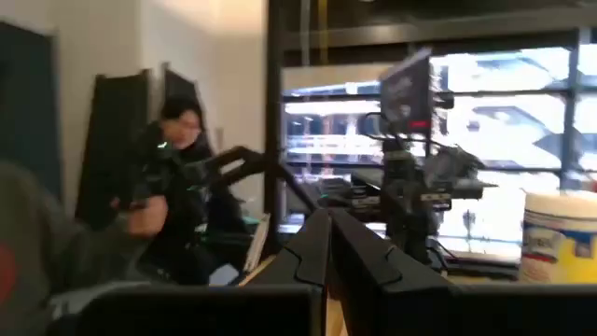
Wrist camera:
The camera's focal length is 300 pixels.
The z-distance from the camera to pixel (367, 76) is 3.30 metres.
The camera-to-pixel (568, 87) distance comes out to 2.96 metres.
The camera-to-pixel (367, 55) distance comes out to 3.28 metres.
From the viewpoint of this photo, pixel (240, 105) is 3.41 metres away.
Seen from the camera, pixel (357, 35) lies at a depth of 3.28 metres.
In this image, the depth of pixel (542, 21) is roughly 2.94 metres.
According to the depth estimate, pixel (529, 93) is 3.06 metres from the camera.
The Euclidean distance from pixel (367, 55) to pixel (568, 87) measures 2.00 metres.
